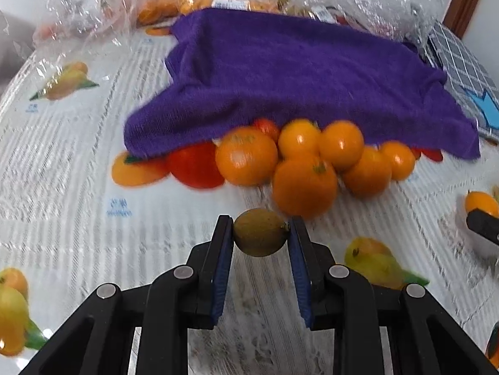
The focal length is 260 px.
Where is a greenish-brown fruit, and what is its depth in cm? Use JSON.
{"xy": [260, 232], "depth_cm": 10.8}
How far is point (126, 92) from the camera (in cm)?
21.8
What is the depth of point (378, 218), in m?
0.176
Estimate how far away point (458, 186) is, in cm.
21.2
